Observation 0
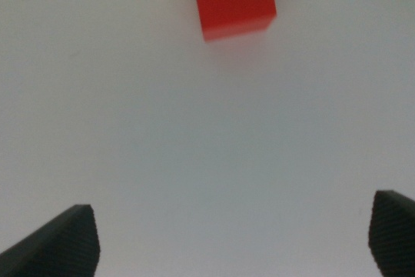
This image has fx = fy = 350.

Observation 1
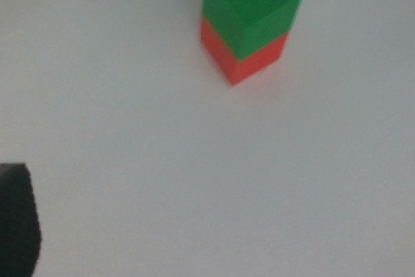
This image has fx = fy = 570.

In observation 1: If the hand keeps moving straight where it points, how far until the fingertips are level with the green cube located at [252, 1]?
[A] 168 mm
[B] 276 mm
B
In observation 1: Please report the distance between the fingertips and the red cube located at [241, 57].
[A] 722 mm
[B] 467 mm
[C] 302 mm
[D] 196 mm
C
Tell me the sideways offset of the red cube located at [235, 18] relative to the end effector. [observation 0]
Right 8 mm
